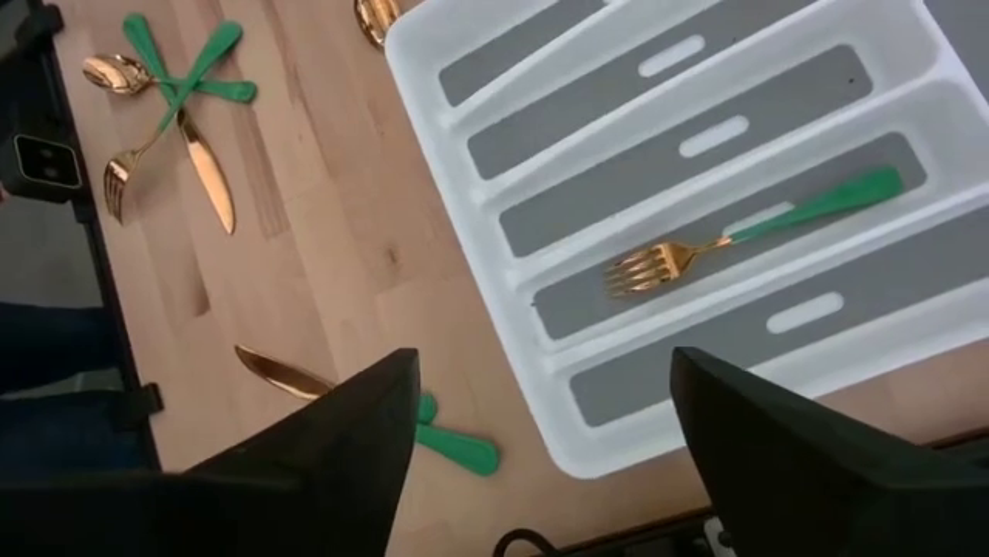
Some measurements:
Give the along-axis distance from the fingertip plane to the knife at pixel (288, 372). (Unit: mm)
about 236mm
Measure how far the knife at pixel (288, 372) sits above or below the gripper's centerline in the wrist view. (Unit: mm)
down: 144mm
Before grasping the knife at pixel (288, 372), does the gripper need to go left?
yep
